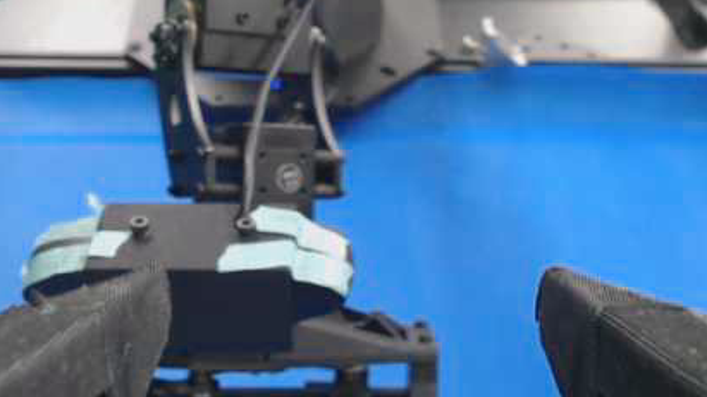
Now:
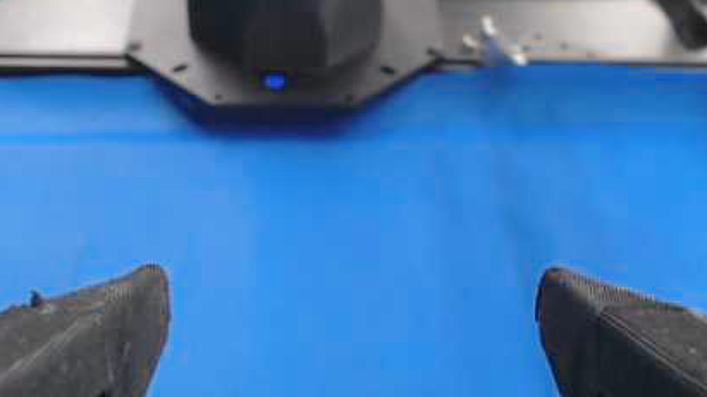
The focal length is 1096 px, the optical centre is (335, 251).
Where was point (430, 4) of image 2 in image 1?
[431, 4]
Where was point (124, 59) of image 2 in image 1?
[125, 59]
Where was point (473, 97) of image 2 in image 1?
[473, 97]
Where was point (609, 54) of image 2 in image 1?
[610, 54]
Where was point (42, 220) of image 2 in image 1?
[41, 221]
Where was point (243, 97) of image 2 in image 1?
[243, 98]
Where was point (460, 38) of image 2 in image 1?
[460, 39]
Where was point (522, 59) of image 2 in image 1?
[522, 59]
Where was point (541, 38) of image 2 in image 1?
[541, 39]
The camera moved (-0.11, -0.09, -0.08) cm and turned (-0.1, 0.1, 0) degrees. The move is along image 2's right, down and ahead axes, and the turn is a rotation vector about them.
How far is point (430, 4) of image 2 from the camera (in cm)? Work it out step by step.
Match in image 1: (431, 4)
Lens distortion: small
Without the rotation = (431, 4) rotated by (0.1, -0.1, 0) degrees = (429, 2)
Shift in y = 2 - 4 = -2 px, too small to triangulate
Depth by eye ≈ 73.7 cm
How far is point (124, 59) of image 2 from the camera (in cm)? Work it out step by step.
Match in image 1: (125, 59)
Lens distortion: small
Without the rotation = (125, 59) rotated by (0.1, -0.1, 0) degrees = (123, 57)
Shift in y = 57 - 59 = -2 px, too small to triangulate
Depth by eye ≈ 69.1 cm
